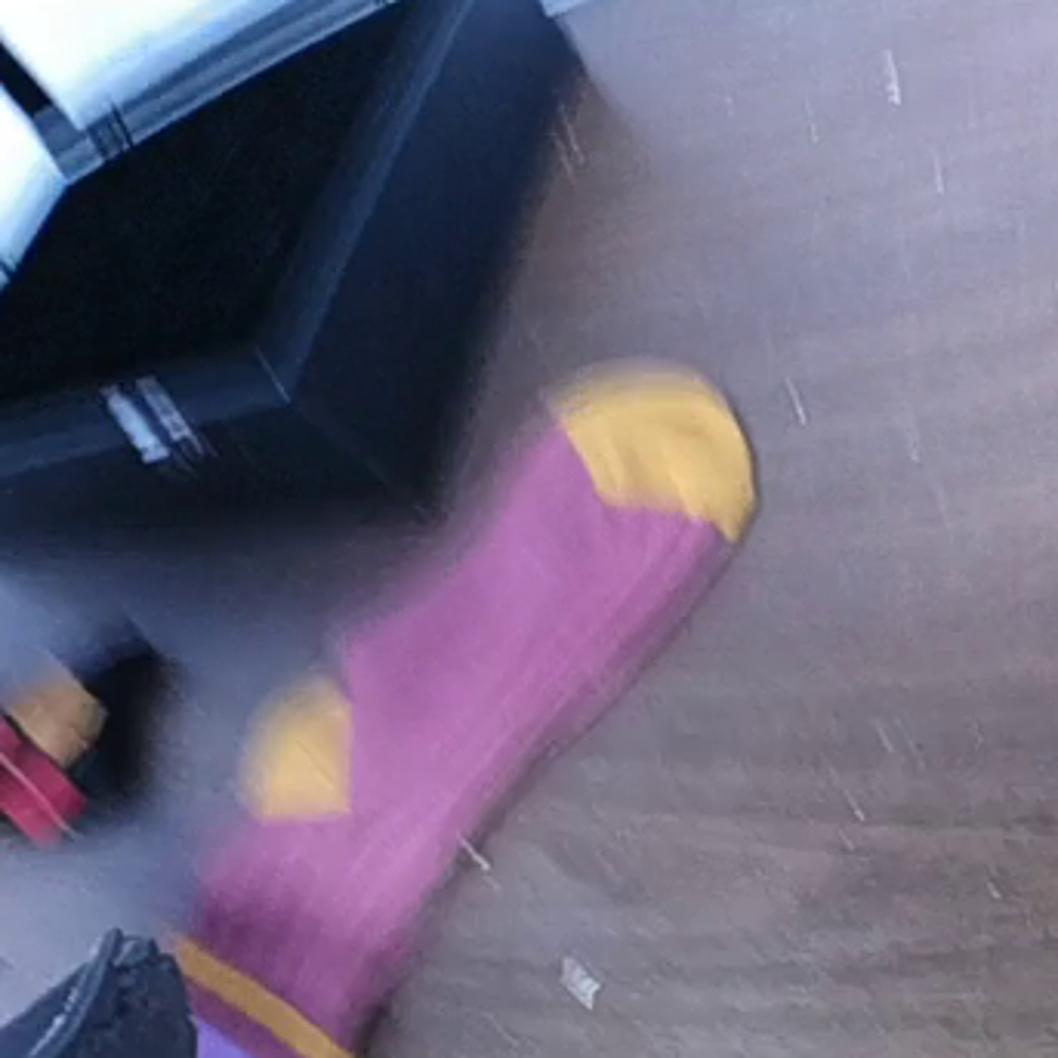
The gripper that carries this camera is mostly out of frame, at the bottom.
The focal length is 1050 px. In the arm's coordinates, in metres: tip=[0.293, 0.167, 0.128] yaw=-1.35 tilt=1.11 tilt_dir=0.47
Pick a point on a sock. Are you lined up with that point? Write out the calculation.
Sock: at (377, 766)
Going straight down, the gripper lands at: (898, 1048)
Gap right in the picture ≈ -0.137 m
Gap up in the picture ≈ 0.085 m
Picture right, in the arm's axes = (cos(yaw), sin(yaw)) = (cos(-1.35), sin(-1.35)) = (0.219, -0.976)
Picture up, in the arm's axes = (-sin(yaw), cos(yaw)) = (0.976, 0.219)
Move = gap right × picture right + gap up × picture up = -0.137 × (0.219, -0.976) + 0.085 × (0.976, 0.219) = (0.053, 0.152) m
Target = tip + move = (0.293, 0.167) + (0.053, 0.152) = (0.346, 0.319) m
Distance to move = √(0.053² + 0.152²) = 0.161 m
Lined up (within 0.02 m)? 0.161 ≥ 0.02, so no
